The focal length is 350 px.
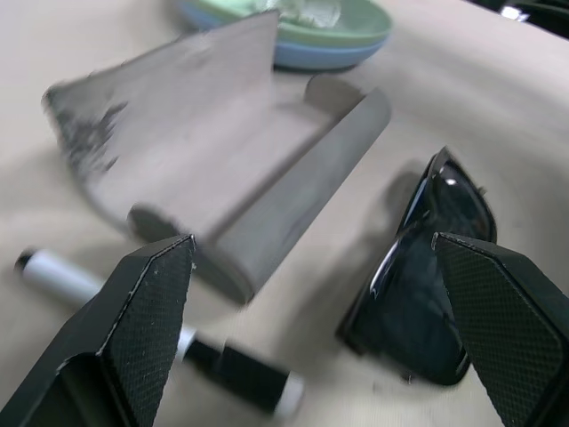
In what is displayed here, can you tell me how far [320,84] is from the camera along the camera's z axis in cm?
23.1

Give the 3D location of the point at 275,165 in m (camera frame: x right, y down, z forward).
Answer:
(-0.005, -0.027, 0.197)

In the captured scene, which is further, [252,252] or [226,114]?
[226,114]

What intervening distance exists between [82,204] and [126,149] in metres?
0.033

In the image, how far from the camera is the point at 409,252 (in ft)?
0.473

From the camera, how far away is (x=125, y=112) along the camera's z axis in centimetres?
15.7

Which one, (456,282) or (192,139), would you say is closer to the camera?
(456,282)

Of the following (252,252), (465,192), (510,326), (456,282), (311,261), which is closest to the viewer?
(510,326)

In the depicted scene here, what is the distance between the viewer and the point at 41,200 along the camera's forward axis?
0.152 m

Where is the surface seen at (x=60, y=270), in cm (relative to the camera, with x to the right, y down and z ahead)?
(-8.2, 2.1, 12.7)

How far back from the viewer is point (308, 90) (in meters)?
0.238

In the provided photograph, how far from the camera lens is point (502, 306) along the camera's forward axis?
71 mm

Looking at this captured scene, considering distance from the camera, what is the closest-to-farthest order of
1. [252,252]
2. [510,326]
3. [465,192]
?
[510,326]
[252,252]
[465,192]

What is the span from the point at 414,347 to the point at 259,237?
69 millimetres

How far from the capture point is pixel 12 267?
0.129 m

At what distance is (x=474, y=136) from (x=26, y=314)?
0.949 feet

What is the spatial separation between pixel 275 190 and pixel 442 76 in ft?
0.882

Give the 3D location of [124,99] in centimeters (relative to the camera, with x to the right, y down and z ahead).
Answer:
(-7.0, -5.1, 15.3)

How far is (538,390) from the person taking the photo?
0.201 feet

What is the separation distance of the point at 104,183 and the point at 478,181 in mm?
218

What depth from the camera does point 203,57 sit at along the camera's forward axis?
181 mm

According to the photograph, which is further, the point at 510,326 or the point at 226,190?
the point at 226,190

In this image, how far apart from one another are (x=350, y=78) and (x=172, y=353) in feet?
0.859
